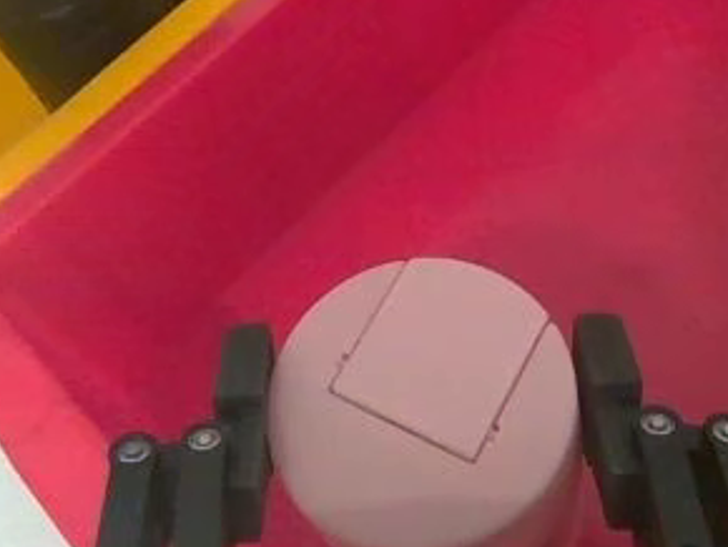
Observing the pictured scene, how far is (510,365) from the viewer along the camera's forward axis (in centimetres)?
15.7

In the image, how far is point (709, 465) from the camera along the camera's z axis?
0.476ft

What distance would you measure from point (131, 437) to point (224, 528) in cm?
2.3

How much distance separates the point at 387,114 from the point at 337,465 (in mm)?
144

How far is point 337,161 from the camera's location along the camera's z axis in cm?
27.5

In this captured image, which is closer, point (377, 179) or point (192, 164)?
point (192, 164)

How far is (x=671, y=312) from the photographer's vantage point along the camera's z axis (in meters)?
0.238

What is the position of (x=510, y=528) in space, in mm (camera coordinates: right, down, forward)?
(22, 37, 149)

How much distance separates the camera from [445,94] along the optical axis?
287 mm

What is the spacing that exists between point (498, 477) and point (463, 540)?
1.0 centimetres

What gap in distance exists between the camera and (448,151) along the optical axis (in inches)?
10.93

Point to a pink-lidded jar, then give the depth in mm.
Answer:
(420,427), 154 mm

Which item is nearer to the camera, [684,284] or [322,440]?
[322,440]

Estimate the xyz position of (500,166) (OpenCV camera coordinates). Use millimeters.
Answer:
(38, -30, 271)

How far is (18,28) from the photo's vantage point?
23.6 cm

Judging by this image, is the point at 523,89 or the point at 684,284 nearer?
the point at 684,284

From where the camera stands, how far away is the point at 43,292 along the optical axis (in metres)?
0.228

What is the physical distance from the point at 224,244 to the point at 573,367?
0.409 ft
